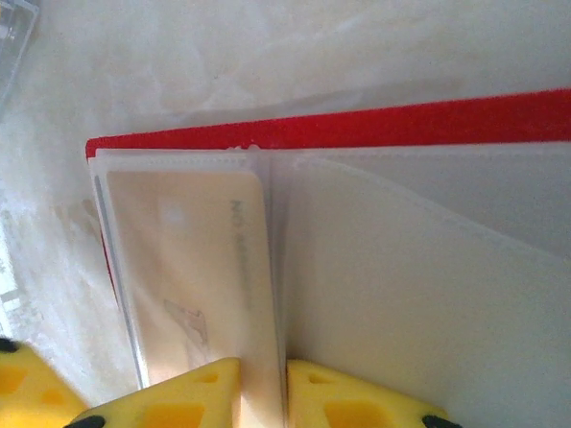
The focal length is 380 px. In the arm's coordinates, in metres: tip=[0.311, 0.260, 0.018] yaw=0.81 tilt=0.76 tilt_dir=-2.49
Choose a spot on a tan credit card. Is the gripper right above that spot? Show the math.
Tan credit card: at (197, 277)
Where the gripper would land: (266, 377)
Error right in the picture ≈ -0.021 m
Error up in the picture ≈ 0.022 m
Picture right, in the arm's axes = (cos(yaw), sin(yaw)) = (cos(0.81), sin(0.81)) = (0.689, 0.724)
Picture up, in the arm's axes = (-sin(yaw), cos(yaw)) = (-0.724, 0.689)
Move = error right × picture right + error up × picture up = -0.021 × (0.689, 0.724) + 0.022 × (-0.724, 0.689) = (-0.030, 0.000) m
Target = tip + move = (0.311, 0.260) + (-0.030, 0.000) = (0.281, 0.260) m
Length of the move = √((-0.030)² + 0.000²) = 0.030 m
Lined up (within 0.02 m)? 0.030 ≥ 0.02, so no
